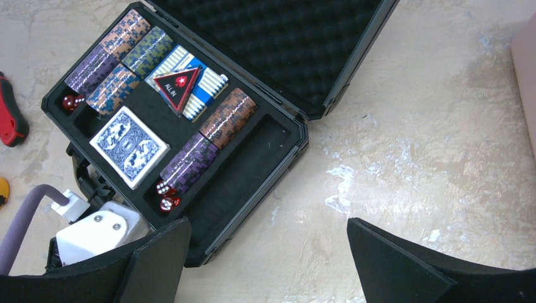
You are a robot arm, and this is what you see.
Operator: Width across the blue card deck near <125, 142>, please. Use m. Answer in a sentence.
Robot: The span of the blue card deck near <125, 142> from edge to edge is 0.06 m.
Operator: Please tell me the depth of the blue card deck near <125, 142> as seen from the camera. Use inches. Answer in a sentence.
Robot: From where the picture was taken, the blue card deck near <125, 142> is about 13 in away.
